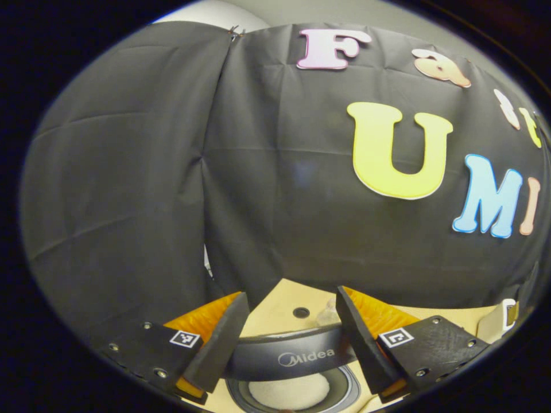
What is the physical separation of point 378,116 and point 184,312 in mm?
1165

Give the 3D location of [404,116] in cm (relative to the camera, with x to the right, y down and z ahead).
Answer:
(37.6, -31.4, 38.4)

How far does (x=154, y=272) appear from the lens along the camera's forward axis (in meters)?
0.547

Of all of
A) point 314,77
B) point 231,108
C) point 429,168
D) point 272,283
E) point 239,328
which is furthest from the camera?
point 272,283

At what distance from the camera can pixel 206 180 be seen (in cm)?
69.7

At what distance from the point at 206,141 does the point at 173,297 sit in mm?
758

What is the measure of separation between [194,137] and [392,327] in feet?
2.543

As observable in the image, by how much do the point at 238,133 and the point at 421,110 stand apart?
2.068 ft

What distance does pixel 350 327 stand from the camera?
0.289ft

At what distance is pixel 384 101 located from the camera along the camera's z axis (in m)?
0.398

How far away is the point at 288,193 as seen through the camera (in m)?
0.597

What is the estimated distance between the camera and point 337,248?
57.5 centimetres

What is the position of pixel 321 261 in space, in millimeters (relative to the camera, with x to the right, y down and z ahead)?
(162, 226, 613)

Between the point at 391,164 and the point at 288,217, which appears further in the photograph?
the point at 288,217

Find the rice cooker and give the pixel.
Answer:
(291,358)

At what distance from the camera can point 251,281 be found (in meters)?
0.780

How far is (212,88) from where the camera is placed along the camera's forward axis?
0.595 m

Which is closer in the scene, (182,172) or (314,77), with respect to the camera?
(314,77)
